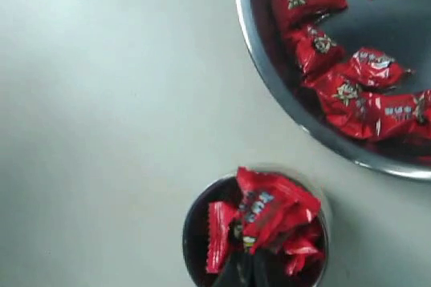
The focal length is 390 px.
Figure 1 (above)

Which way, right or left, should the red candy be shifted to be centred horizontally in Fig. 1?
left
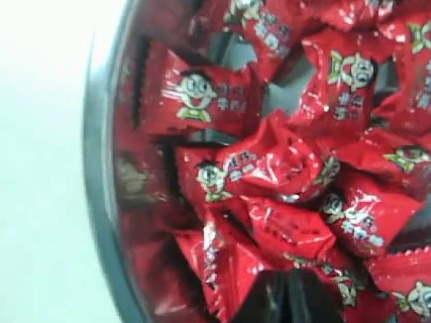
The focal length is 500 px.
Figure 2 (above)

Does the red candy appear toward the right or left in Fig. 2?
right
